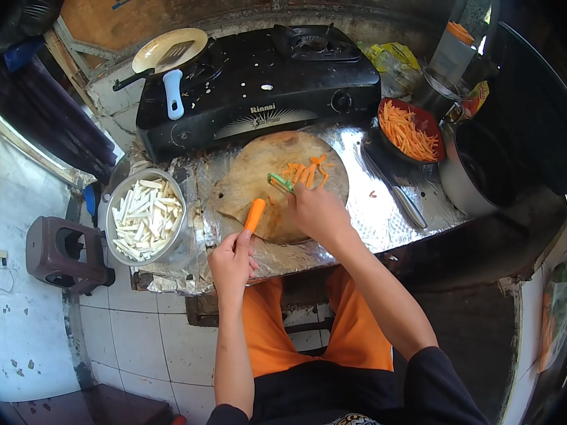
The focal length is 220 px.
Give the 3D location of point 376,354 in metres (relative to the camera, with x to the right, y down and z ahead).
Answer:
(0.194, 0.291, 0.348)

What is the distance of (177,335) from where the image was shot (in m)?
0.890

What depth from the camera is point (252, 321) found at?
1.347 ft

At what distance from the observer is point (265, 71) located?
15.81 inches

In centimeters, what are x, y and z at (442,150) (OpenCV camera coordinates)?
(37.9, -14.8, 40.1)

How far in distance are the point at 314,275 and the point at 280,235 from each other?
631 mm

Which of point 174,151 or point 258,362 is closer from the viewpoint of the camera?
point 258,362

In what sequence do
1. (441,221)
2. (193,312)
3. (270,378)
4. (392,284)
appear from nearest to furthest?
(392,284) < (270,378) < (441,221) < (193,312)

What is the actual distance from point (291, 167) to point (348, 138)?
16.4cm

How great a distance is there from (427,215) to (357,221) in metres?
0.180

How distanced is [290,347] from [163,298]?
0.857m

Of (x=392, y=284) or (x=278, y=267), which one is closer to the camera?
(x=392, y=284)

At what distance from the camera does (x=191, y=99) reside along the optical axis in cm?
38.8

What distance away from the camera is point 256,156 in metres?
0.442

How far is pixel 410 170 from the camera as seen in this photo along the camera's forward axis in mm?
448

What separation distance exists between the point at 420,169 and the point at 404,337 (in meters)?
0.390

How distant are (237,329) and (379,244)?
30.5 cm

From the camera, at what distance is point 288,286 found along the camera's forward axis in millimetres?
928

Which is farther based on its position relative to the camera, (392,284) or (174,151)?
(174,151)

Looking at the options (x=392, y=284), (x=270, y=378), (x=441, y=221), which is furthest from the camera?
(x=441, y=221)

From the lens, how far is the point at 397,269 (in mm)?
718

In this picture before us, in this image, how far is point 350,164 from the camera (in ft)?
1.483

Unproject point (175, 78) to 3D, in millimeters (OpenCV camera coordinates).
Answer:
(-211, -267, 331)
